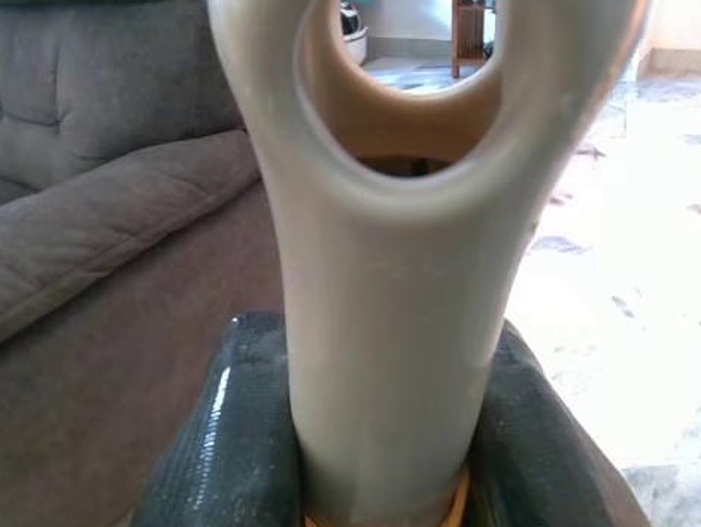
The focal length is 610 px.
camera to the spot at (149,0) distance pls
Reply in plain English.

Approximately 821 mm.

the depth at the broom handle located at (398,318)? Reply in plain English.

Roughly 73 mm from the viewpoint.

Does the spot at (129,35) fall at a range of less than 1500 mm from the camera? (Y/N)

Y

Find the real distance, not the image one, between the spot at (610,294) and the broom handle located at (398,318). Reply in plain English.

It's about 1348 mm.

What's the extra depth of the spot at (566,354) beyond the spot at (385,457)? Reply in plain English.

Close to 1114 mm.

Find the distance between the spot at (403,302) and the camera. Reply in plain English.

Its depth is about 73 mm.

